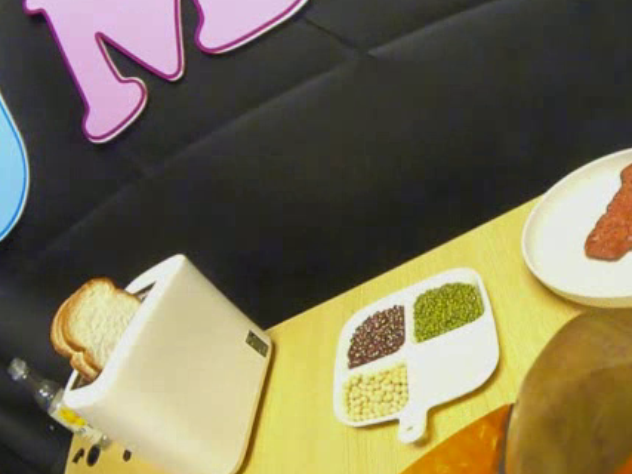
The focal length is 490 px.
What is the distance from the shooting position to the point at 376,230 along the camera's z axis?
0.627 metres

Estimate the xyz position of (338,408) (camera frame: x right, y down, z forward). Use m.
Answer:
(0.006, 0.163, 0.389)

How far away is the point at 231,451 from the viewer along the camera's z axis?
16.38 inches

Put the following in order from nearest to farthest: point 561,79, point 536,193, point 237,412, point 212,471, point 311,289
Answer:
point 212,471 → point 237,412 → point 561,79 → point 536,193 → point 311,289

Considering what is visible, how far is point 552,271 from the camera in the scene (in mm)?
338

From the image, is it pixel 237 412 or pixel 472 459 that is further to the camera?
pixel 237 412

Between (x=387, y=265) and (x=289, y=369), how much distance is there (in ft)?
0.757

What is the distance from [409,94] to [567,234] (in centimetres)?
28.6

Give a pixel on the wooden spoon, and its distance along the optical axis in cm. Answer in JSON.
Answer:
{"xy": [601, 400], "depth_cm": 6.7}

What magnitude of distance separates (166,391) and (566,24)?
2.103ft

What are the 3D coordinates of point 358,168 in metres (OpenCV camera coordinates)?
(0.053, -0.097, 0.591)

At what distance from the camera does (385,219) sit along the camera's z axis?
24.39 inches

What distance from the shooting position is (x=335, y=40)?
524mm

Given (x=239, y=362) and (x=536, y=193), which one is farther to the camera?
(x=536, y=193)

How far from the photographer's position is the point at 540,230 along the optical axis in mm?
381

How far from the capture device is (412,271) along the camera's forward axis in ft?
1.628

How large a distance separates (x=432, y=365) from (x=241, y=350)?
9.25 inches

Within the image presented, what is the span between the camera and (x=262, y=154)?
594 millimetres
